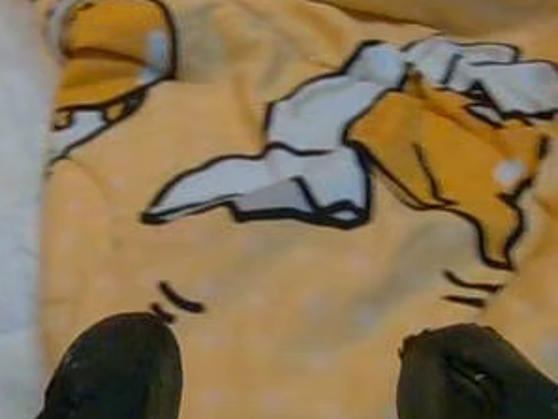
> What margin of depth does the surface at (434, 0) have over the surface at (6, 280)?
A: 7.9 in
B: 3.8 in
A: 7.9 in
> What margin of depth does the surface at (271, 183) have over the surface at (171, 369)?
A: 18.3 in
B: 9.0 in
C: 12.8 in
C: 12.8 in
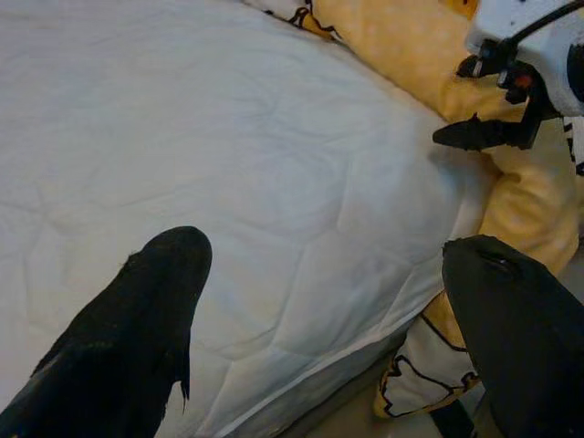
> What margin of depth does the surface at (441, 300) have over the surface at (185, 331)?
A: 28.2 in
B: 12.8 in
B: 12.8 in
